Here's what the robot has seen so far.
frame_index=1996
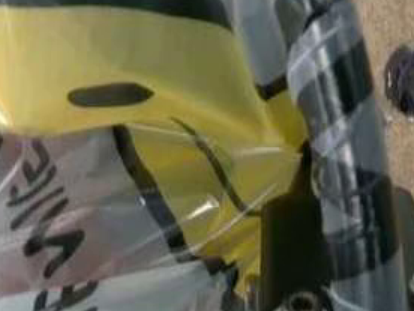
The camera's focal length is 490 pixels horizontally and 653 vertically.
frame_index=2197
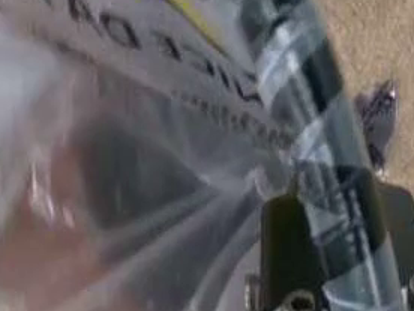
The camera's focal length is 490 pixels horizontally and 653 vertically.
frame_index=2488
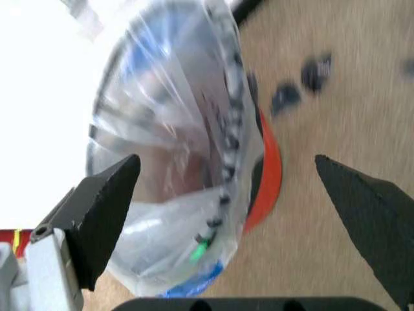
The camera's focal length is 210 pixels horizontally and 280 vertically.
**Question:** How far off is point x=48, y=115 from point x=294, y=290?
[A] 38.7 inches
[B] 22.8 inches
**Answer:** B

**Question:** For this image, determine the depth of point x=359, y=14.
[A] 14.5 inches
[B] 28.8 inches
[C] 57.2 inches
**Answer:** A

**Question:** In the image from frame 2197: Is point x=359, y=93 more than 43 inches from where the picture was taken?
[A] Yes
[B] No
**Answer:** B

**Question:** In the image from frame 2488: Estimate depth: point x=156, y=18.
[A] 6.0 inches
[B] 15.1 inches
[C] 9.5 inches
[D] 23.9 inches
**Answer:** C

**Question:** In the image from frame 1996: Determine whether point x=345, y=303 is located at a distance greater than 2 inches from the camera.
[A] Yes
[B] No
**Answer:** A

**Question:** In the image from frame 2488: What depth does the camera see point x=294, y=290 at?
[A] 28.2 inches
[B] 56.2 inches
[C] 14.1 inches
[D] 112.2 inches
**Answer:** C

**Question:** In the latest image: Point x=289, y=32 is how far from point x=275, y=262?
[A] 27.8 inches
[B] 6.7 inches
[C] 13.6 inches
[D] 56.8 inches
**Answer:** C

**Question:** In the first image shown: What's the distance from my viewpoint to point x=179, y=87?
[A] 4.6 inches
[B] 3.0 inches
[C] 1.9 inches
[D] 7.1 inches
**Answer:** A

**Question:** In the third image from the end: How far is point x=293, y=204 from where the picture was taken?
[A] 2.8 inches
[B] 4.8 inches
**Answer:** B

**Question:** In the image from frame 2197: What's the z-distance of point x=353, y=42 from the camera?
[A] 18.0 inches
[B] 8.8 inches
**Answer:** A

